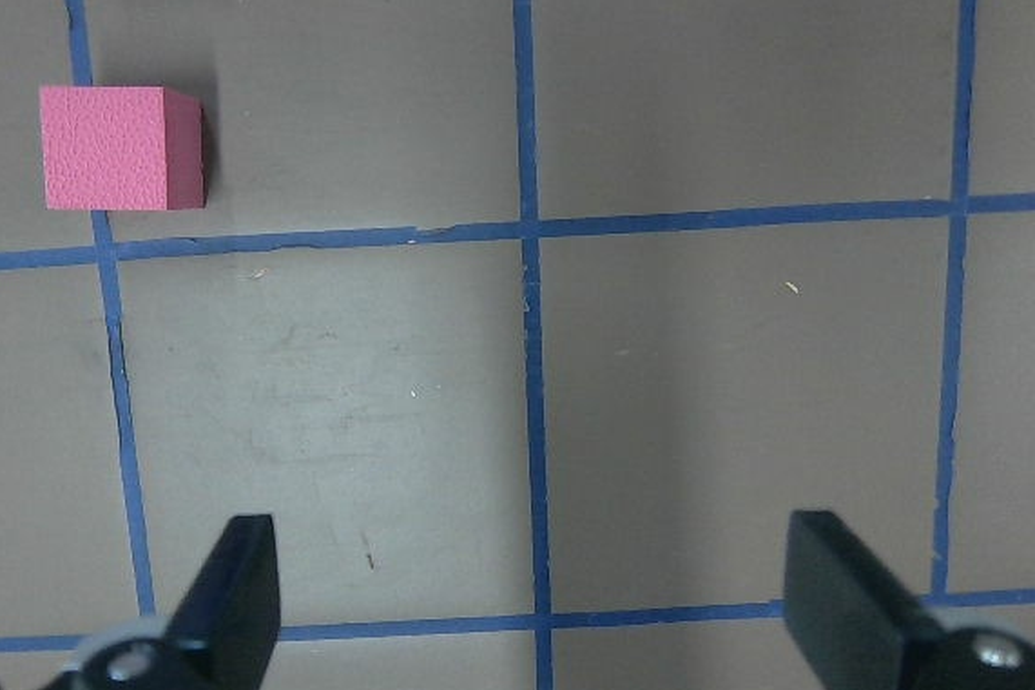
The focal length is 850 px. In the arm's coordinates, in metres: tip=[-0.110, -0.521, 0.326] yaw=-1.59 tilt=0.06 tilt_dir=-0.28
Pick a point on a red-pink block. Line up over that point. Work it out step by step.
Red-pink block: pixel (122, 145)
Spot straight below the gripper: (494, 308)
Gap right in the image ≈ -0.181 m
Gap up in the image ≈ 0.090 m
Image right, in the arm's axes = (cos(yaw), sin(yaw)) = (cos(-1.59), sin(-1.59)) = (-0.019, -1.000)
Image up, in the arm's axes = (-sin(yaw), cos(yaw)) = (1.000, -0.019)
Move = gap right × image right + gap up × image up = -0.181 × (-0.019, -1.000) + 0.090 × (1.000, -0.019) = (0.093, 0.179) m
New position = tip + move = (-0.110, -0.521) + (0.093, 0.179) = (-0.017, -0.342) m
Length of the move = √(0.093² + 0.179²) = 0.202 m
Lined up before the move (within 0.02 m)? 0.202 ≥ 0.02, so no
